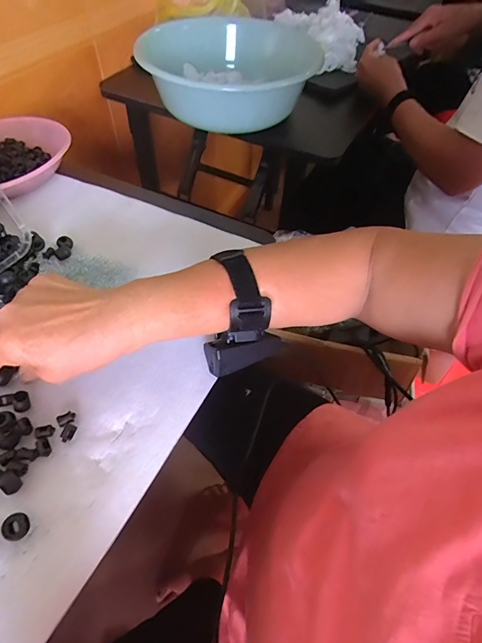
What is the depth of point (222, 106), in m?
0.60
